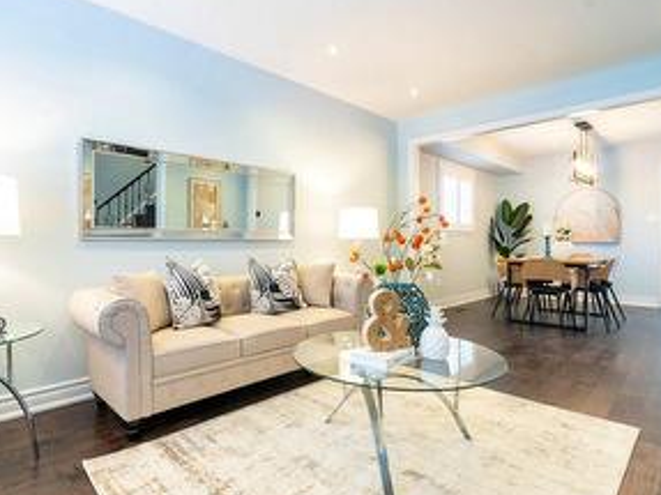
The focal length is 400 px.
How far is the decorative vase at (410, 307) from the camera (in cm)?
203.3
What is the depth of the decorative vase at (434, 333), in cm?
193.8
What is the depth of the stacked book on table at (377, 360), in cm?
183.9
